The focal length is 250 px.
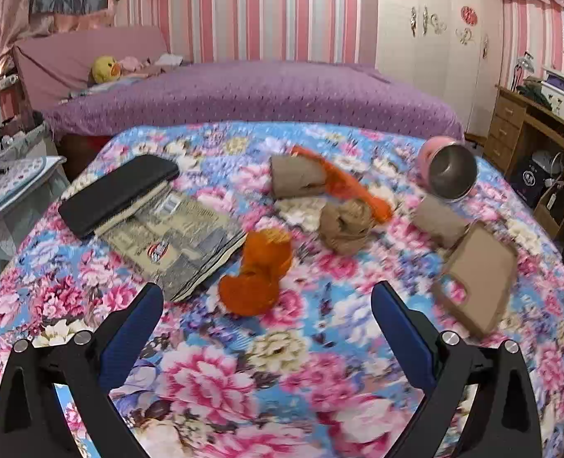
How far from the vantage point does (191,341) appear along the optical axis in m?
0.15

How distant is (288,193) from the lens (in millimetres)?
258

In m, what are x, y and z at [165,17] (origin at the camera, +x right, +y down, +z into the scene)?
(-1.288, -2.389, 1.925)

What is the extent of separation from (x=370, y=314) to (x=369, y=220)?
0.08 m

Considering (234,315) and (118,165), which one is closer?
(234,315)

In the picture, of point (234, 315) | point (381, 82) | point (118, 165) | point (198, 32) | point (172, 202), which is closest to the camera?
point (234, 315)

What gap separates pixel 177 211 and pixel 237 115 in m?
0.78

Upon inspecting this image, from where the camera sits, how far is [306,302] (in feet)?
0.58

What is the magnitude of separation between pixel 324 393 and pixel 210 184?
23.9cm

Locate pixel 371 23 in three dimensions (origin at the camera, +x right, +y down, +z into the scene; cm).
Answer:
(89.3, -191.5, 172.3)

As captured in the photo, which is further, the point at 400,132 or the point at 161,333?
the point at 400,132

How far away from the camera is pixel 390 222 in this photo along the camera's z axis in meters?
0.24

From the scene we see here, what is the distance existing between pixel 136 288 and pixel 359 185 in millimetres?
224

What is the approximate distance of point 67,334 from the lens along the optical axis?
0.412ft

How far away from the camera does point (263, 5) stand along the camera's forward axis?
192.6 cm

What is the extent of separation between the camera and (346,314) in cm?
16.9

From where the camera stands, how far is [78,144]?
93.0cm

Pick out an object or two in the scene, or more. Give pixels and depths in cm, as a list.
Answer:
- booklet (175, 240): 19.9 cm
- floral bedspread (224, 385): 12.8 cm
- long orange wrapper (348, 188): 24.1 cm
- crumpled orange wrapper (260, 277): 16.4 cm
- pink mug (450, 170): 29.3 cm
- black phone (119, 195): 23.8 cm
